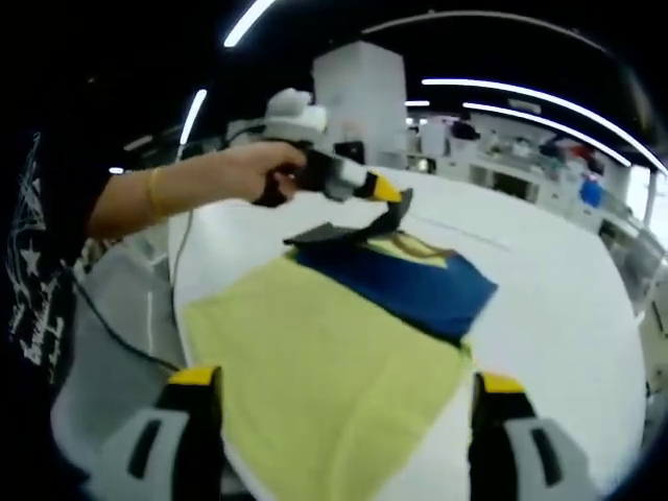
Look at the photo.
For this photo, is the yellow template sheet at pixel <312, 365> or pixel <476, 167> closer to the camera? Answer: yellow template sheet at pixel <312, 365>
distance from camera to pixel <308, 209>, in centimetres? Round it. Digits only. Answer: 64
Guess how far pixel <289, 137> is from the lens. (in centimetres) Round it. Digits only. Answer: 19
